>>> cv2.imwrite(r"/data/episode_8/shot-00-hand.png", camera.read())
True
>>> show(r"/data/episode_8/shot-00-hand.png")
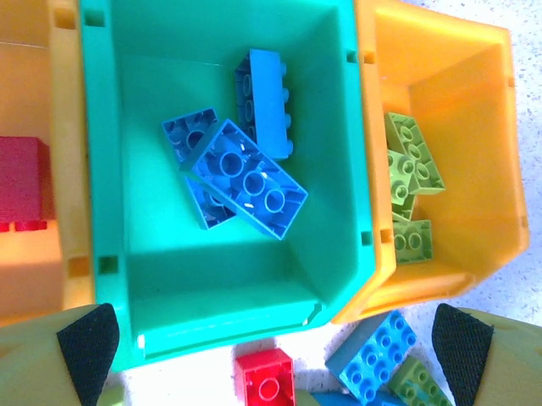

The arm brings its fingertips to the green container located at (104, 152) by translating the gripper 0.06 m left, 0.04 m up and 0.04 m forward.
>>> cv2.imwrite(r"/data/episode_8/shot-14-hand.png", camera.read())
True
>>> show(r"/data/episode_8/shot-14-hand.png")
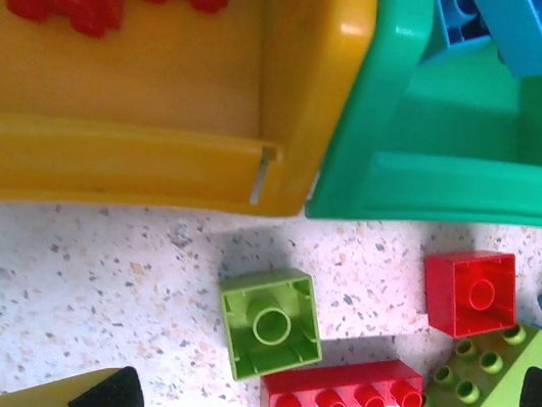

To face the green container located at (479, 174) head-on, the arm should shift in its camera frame up.
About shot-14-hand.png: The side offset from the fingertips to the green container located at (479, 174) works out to 0.05 m right.
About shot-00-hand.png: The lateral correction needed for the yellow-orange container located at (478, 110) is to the right.
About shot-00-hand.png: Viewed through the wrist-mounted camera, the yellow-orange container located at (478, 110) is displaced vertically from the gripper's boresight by 0.03 m up.
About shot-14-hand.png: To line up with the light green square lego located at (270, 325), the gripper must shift left.
